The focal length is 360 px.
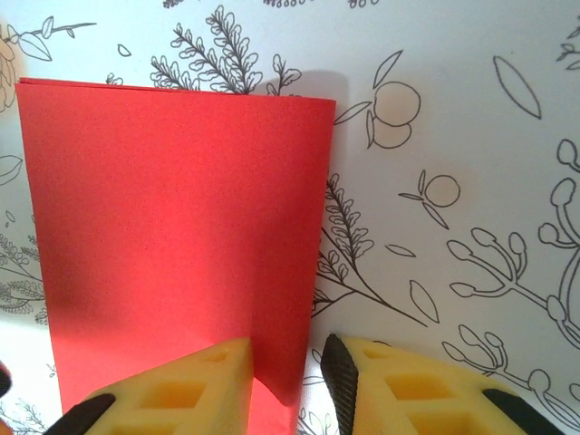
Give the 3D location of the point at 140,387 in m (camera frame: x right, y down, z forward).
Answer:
(-0.029, 0.032, 0.066)

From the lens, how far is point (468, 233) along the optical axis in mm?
74

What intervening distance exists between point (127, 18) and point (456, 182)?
0.087 metres

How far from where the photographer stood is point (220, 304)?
9.6cm

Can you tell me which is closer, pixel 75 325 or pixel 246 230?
pixel 246 230

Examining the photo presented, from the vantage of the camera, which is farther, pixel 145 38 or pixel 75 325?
pixel 75 325

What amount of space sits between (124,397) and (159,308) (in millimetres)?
43

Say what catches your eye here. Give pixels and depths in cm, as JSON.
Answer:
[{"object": "paper", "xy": [173, 208], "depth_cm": 9.3}]

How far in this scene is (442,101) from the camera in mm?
69

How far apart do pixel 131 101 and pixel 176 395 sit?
7.1cm

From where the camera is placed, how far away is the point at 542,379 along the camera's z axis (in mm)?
77

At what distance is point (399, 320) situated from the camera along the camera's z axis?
8.4cm

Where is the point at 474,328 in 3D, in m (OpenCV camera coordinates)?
(0.041, 0.025, 0.079)

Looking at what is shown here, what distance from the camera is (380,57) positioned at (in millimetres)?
71

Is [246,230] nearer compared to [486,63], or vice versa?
[486,63]

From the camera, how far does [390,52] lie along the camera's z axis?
70 millimetres

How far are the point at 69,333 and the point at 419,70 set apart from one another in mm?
135

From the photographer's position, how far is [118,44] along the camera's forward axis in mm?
89
